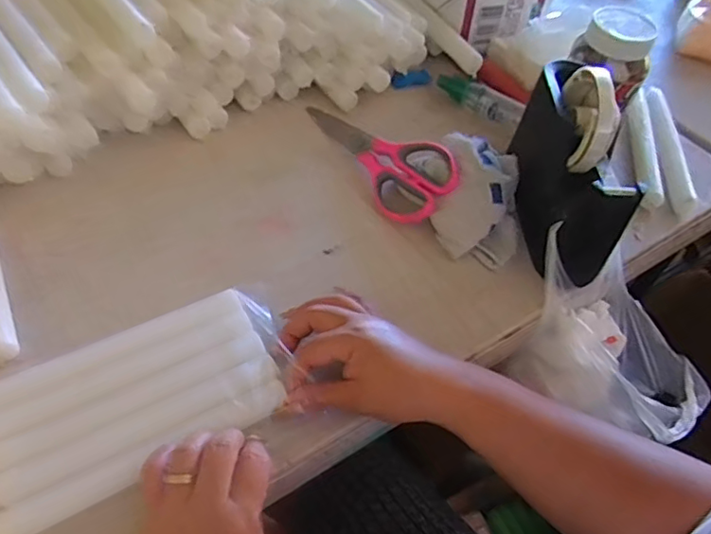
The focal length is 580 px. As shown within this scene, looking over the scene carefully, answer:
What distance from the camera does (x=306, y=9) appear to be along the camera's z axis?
0.631 m

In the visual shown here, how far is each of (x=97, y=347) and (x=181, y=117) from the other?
10.90 inches

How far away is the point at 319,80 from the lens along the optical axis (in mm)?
656

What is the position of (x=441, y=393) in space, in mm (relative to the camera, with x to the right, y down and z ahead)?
(57, 84, 375)

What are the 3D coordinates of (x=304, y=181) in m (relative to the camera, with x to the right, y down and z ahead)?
(-0.050, -0.081, 0.576)

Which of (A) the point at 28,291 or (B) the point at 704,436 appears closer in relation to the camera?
(A) the point at 28,291

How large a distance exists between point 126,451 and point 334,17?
46.2 centimetres

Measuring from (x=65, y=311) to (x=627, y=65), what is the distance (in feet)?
1.877

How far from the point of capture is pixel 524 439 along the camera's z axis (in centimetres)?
36.8

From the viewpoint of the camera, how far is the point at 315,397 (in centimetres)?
39.4

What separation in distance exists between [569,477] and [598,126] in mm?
277

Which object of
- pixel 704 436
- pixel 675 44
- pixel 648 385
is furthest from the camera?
pixel 704 436

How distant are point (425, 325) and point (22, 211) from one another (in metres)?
0.358

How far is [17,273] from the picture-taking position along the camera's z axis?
0.461 meters

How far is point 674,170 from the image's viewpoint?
612mm

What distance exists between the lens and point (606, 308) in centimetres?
54.6

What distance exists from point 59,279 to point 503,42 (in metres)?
0.567

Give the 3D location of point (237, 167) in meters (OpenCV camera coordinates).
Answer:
(-0.117, -0.097, 0.587)

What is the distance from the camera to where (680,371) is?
21.36 inches

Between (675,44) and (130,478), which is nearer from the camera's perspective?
(130,478)

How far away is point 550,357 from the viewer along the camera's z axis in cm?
50.6

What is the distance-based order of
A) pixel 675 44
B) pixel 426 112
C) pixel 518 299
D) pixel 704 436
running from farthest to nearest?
pixel 704 436 > pixel 675 44 > pixel 426 112 > pixel 518 299

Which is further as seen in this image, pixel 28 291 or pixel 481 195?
pixel 481 195
